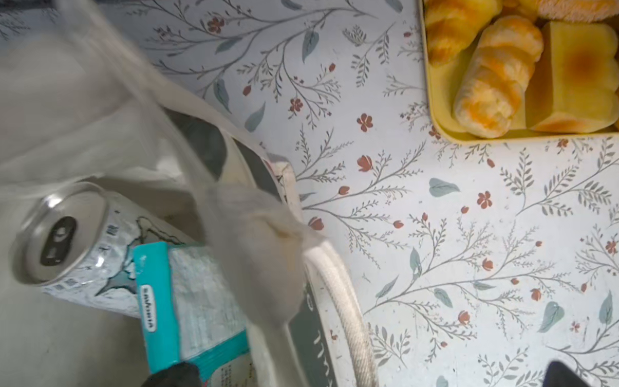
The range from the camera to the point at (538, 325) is 310 millimetres.
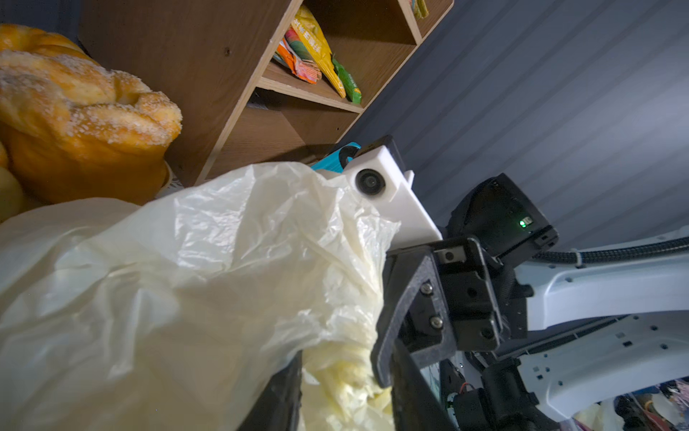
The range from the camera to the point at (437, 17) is 414 millimetres.
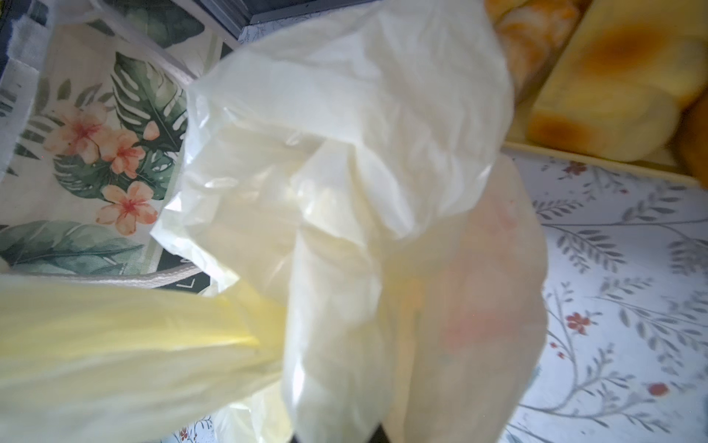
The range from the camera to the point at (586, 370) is 175 millimetres.
